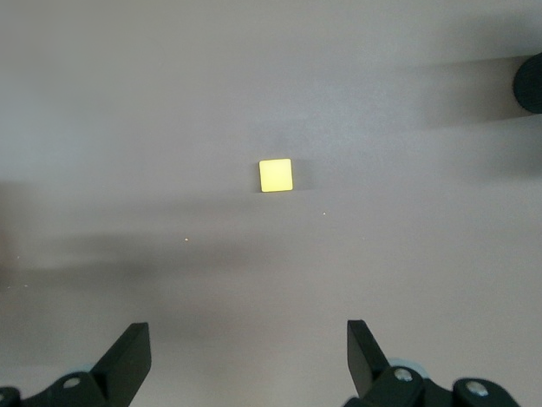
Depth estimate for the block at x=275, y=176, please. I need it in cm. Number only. 53.2
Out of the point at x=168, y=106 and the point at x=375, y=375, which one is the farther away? point at x=168, y=106
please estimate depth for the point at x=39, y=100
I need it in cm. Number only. 56.8
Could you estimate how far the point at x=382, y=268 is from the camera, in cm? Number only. 58.7
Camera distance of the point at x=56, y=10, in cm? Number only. 54.8
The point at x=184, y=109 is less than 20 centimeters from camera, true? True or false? False.
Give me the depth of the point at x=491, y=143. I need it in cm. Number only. 55.6
